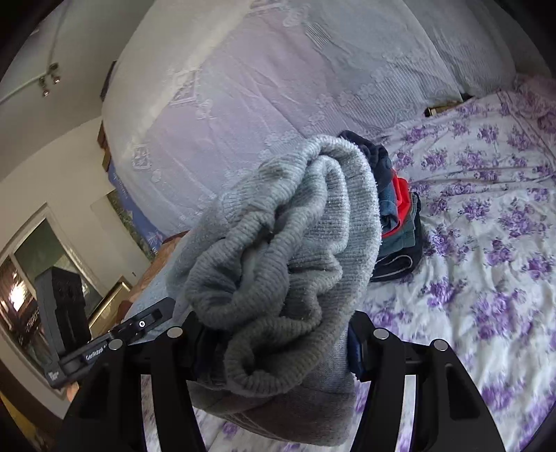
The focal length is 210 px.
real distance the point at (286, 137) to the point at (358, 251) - 59.1 centimetres
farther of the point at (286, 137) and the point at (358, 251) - The point at (286, 137)
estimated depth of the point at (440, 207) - 29.6 centimetres
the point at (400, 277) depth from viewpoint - 26.1 centimetres
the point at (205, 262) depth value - 8.6 centimetres
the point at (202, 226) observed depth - 9.8 centimetres
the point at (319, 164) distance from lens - 8.9 centimetres
